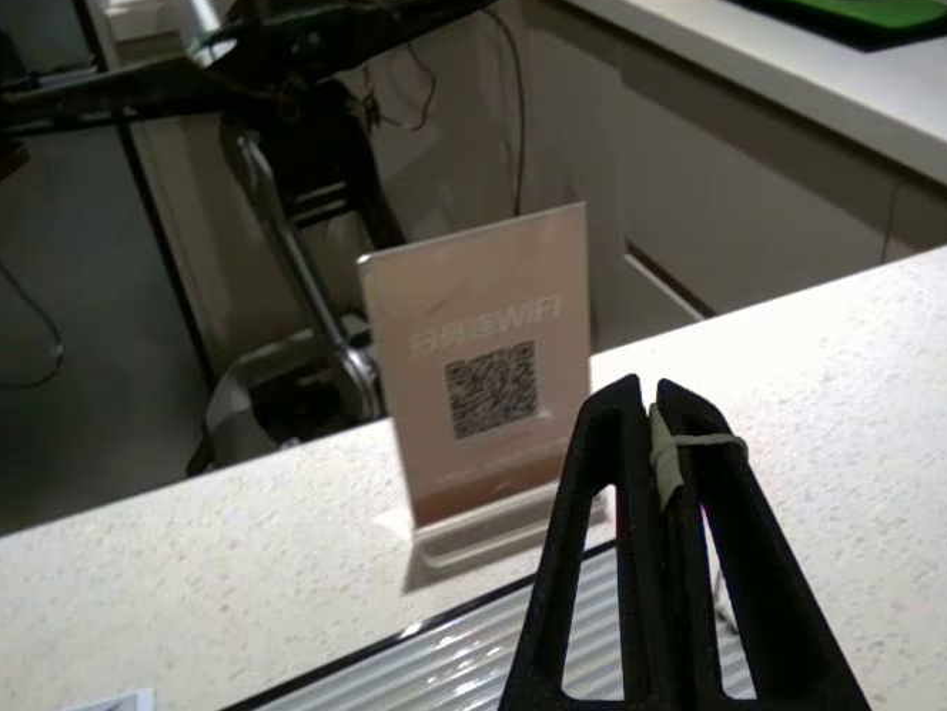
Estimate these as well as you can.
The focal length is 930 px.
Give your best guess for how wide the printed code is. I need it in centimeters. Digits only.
4.2
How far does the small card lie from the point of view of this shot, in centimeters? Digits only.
39.9
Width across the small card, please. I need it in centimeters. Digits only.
10.0
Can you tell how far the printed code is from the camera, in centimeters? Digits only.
42.7
